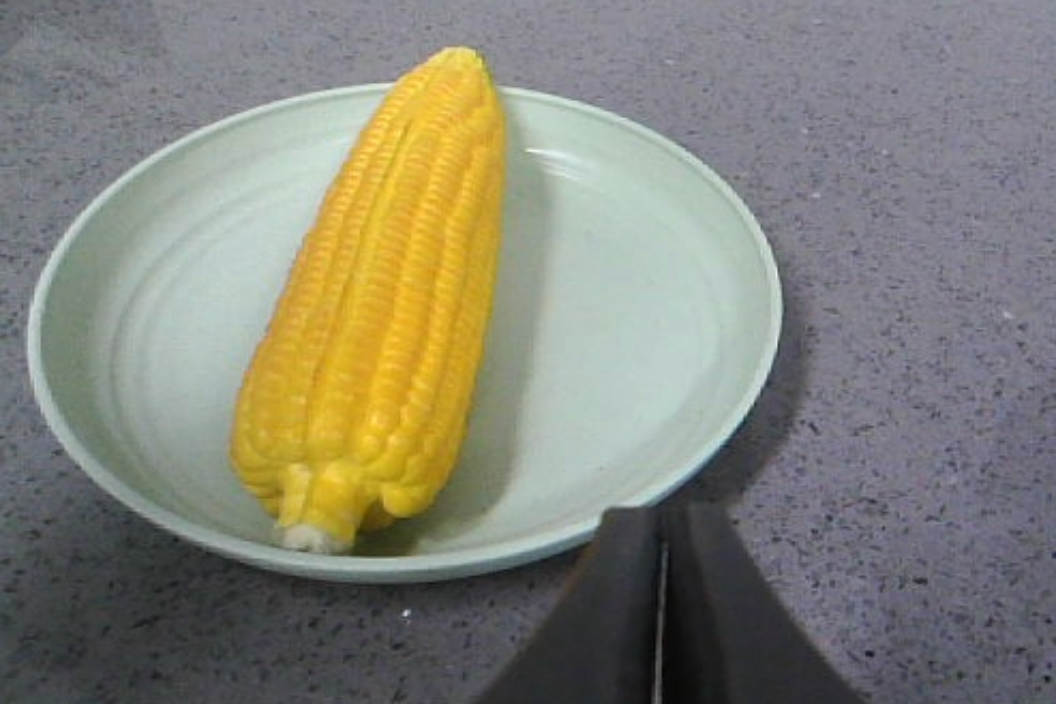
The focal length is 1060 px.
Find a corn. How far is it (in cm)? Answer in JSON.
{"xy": [356, 390], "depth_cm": 22.9}
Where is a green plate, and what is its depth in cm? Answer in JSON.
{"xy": [637, 315], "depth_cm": 29.7}
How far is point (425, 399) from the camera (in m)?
0.232
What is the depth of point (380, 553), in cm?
23.6
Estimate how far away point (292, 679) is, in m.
0.218
